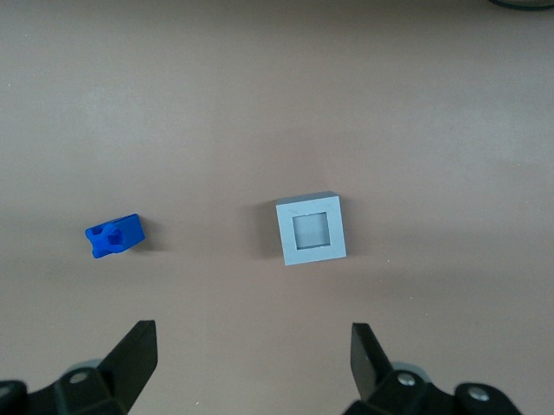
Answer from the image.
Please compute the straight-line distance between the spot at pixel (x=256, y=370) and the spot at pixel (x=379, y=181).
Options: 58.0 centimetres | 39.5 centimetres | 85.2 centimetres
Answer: 39.5 centimetres
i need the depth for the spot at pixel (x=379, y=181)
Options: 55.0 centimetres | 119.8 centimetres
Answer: 55.0 centimetres
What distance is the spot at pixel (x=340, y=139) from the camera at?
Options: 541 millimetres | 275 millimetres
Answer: 541 millimetres
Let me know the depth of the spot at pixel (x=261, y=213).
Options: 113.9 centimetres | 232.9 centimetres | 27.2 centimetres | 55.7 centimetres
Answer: 55.7 centimetres
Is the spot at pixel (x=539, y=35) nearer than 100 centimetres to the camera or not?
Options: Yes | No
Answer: Yes
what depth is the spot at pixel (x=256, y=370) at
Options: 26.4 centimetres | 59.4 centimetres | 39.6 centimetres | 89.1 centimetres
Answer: 59.4 centimetres
